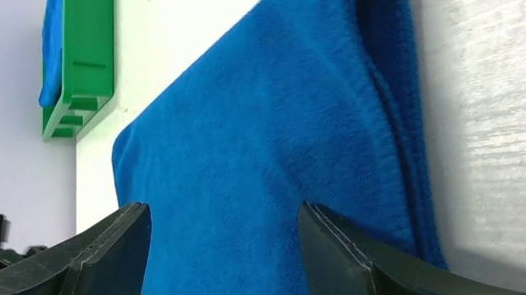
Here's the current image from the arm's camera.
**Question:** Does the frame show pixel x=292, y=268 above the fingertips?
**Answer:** No.

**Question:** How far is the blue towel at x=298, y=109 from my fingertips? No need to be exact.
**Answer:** 48 mm away.

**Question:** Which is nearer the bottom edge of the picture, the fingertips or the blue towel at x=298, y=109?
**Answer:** The fingertips are nearer the bottom of the picture than the blue towel at x=298, y=109.

